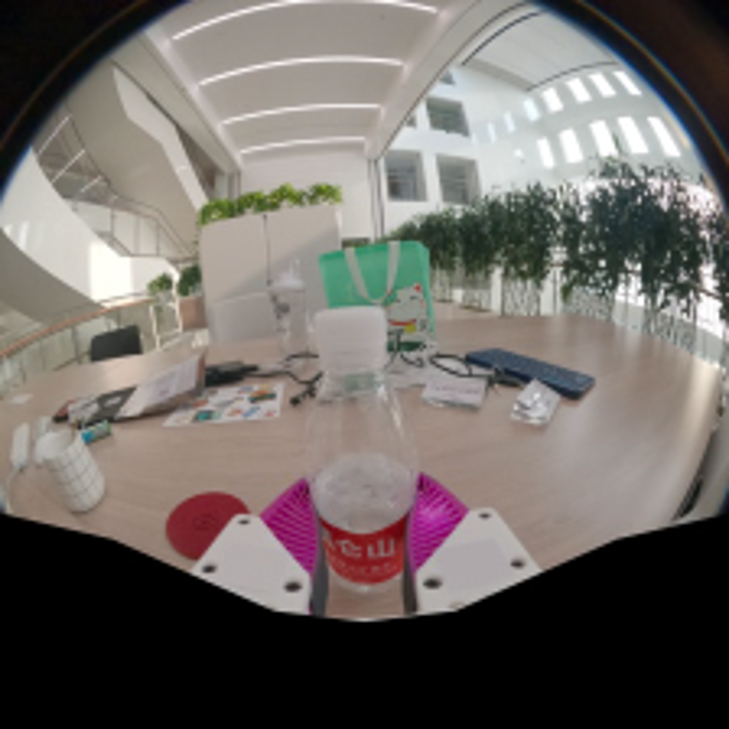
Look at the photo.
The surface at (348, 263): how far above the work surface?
8.4in.
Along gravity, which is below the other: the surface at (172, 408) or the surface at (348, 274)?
The surface at (172, 408).
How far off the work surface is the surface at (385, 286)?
6.2in.
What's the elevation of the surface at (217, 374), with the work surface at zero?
0.7in.
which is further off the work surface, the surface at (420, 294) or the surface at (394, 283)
The surface at (394, 283).
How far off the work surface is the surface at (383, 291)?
5.7in.
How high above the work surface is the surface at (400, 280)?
6.7in.
